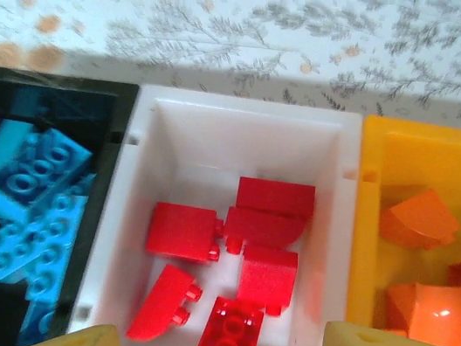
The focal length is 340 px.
required jaw opening for the orange lego near [421, 222]: 39 mm
the blue lego near [16, 192] to the orange-yellow bin near [409, 157] straight line: 228 mm
